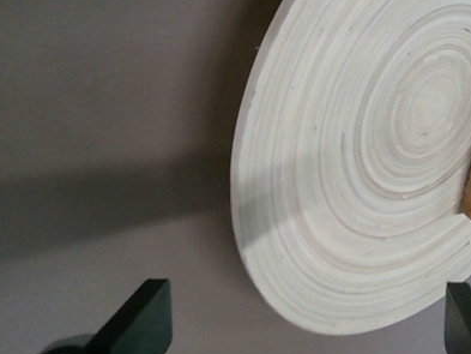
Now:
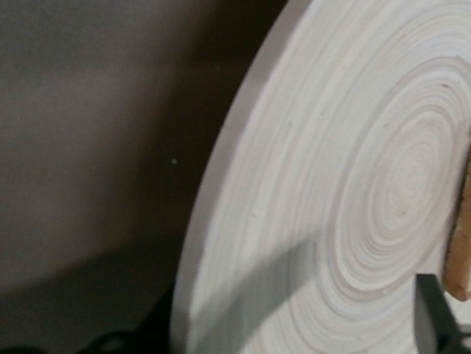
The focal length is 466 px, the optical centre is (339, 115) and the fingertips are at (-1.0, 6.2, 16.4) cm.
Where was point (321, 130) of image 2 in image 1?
[350, 41]
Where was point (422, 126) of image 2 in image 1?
[444, 61]
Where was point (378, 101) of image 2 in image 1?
[401, 30]
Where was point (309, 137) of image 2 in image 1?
[340, 43]
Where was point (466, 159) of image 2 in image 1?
out of view
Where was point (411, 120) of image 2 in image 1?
[433, 54]
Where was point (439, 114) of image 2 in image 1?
[461, 54]
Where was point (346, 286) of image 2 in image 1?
[370, 180]
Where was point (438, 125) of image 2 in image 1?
[459, 63]
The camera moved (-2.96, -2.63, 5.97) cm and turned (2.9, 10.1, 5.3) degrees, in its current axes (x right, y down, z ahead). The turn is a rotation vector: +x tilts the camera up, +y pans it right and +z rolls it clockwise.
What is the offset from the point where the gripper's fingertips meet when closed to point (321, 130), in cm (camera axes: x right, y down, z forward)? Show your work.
Same point in image 1: (350, 41)
Lens distortion: small
Without the rotation = (350, 41) rotated by (-2.9, -10.1, -5.3) degrees = (262, 67)
Disparity in y = 67 − 130 = -63 px
Pixels from centre = 67 − 115 = -48 px
Depth = (focal length × move down − pixels from centre × move ahead) / disparity = (466 × (-2.63) − (-48) × 5.97) / (-63) = (-1225.58 − (-286.56)) / (-63) = -939.02 / (-63) = 14.9 cm
Right of the camera = (x − centre x) × depth / focal length = (321 − 339) × 14.9 / 466 = -0.6 cm
Down from the camera = (y − centre y) × depth / focal length = (130 − 115) × 14.9 / 466 = 0.5 cm
From the fingertips = (right, down, depth) − fingertips = (-0.6, 0.5, 14.9) − (-1.0, 6.2, 16.4) = (0.4, -5.7, -1.5) cm
Between the fingers? no
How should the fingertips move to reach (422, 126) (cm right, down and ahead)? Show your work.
Same point in image 1: (444, 61)
Lens distortion: small
Without the rotation = (444, 61) rotated by (-2.9, -10.1, -5.3) degrees = (356, 80)
Disparity in x = 356 − 422 = -66 px
Pixels from centre = 356 − 339 = 17 px
Depth = (focal length × move right − pixels from centre × move ahead) / disparity = (466 × (-2.96) − 17 × 5.97) / (-66) = (-1379.36 − 101.49) / (-66) = -1480.85 / (-66) = 22.4 cm
Right of the camera = (x − centre x) × depth / focal length = (422 − 339) × 22.4 / 466 = 4.0 cm
Down from the camera = (y − centre y) × depth / focal length = (126 − 115) × 22.4 / 466 = 0.5 cm
From the fingertips = (right, down, depth) − fingertips = (4.0, 0.5, 22.4) − (-1.0, 6.2, 16.4) = (5.0, -5.7, 6.0) cm
Between the fingers? no
